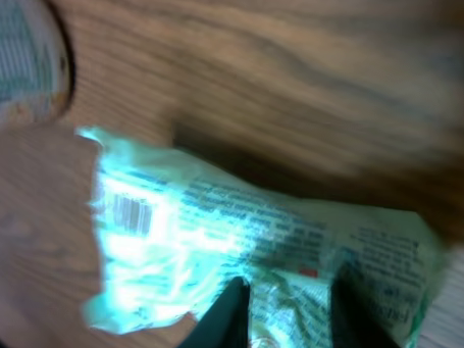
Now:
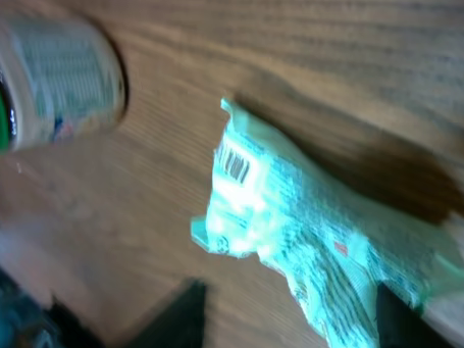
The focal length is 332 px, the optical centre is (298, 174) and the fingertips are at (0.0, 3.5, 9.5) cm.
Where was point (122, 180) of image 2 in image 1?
[69, 186]
